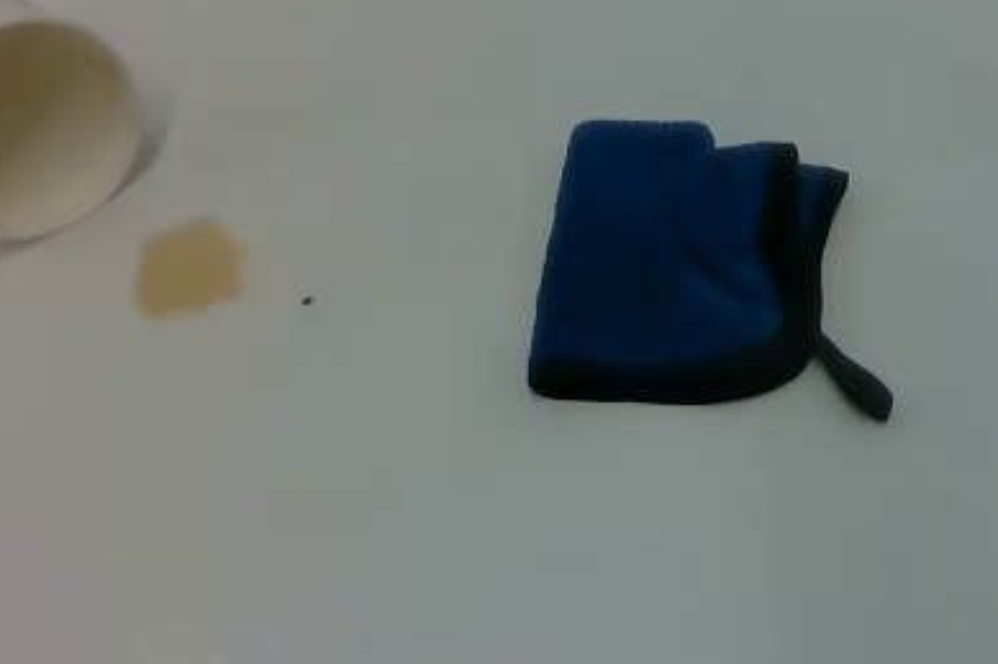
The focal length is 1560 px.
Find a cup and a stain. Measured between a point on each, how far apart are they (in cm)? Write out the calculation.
Cup: at (8, 106), depth ≈ 59.9 cm
Stain: at (191, 273), depth ≈ 59.9 cm
Difference across the image ≈ 9.3 cm
Depth difference = 59.9 - 59.9 = 0.0 cm
Distance = √(difference across the image² + depth difference²) = √(9.3² + 0.0²) = 9.3 cm
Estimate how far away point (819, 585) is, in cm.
51.7
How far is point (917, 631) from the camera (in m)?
0.51
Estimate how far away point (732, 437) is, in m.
0.55
